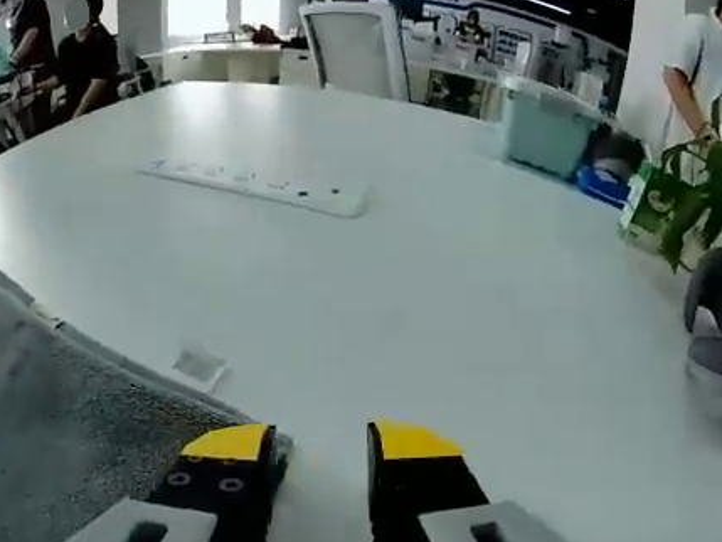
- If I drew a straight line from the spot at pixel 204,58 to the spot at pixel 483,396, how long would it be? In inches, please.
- 131.6 inches
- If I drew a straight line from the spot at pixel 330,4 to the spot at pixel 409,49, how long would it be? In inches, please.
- 84.1 inches
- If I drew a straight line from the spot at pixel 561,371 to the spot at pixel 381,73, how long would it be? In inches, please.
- 37.5 inches
